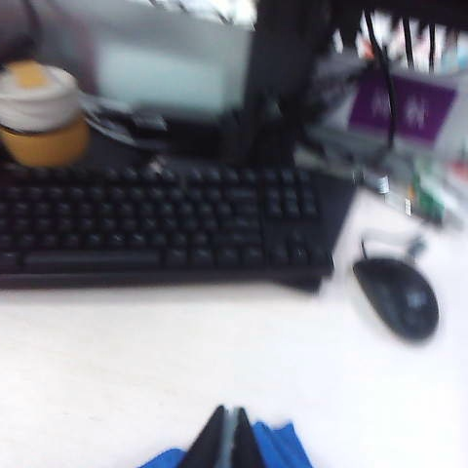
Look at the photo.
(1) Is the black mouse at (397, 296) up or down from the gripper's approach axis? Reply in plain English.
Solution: For pointing at the black mouse at (397, 296), the required vertical shift in the tool frame is down.
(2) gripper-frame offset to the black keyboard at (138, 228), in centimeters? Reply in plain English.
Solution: The fingertips will meet the black keyboard at (138, 228) after a gripper-frame move of 12.5 cm left, 12.4 cm down and 31.4 cm forward.
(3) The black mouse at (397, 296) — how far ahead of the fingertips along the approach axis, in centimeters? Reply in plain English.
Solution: For the fingertips to be even with the black mouse at (397, 296), the arm must advance 28.1 cm.
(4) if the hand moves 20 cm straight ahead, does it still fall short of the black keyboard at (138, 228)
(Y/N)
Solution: Y.
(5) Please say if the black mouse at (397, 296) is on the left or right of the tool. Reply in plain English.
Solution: Measured against the claw, the black mouse at (397, 296) lies right.
